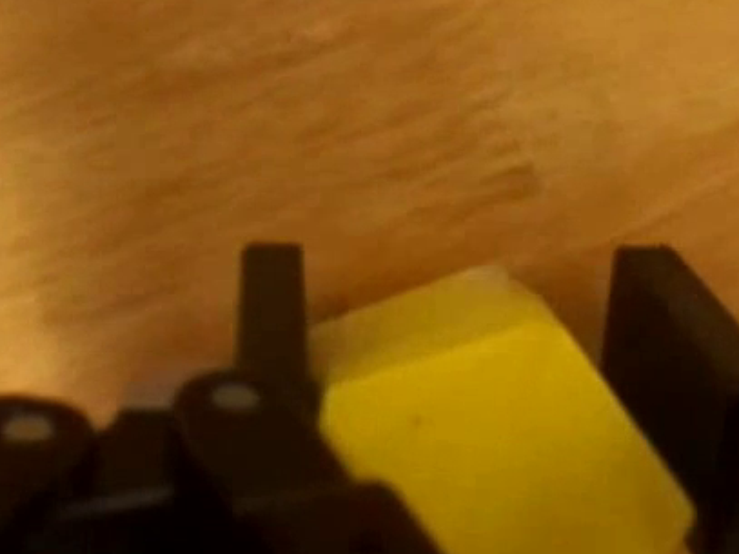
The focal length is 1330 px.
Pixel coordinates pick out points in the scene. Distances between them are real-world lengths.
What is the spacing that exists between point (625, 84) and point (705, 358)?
0.153ft

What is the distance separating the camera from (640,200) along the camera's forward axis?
18.0cm

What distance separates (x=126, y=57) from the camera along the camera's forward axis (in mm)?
180

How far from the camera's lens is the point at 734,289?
181 millimetres

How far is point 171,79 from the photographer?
0.590 ft

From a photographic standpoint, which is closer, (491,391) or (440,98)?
(491,391)

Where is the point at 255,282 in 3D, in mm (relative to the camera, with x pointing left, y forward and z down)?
(13, 153, 1)

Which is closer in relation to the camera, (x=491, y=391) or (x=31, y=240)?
(x=491, y=391)

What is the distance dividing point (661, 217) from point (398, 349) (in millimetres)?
50

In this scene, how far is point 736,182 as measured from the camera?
0.180 m

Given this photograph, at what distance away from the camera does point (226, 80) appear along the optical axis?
180 mm

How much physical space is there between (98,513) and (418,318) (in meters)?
0.056

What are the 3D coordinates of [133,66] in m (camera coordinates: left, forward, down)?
(0.033, 0.180, -0.029)

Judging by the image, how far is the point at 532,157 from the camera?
180 millimetres

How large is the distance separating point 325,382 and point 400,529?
44 millimetres

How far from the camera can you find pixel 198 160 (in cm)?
18.1

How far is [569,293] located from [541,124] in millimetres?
23

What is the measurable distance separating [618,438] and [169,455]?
0.163ft

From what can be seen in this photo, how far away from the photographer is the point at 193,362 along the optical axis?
184 mm

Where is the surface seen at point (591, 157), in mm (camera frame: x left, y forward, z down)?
(-29, 180, -16)
